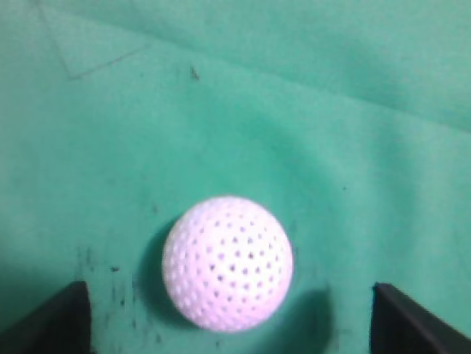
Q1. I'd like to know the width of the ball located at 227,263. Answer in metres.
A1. Something like 0.040 m.

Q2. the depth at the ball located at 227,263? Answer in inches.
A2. The ball located at 227,263 sits about 4.7 in away.

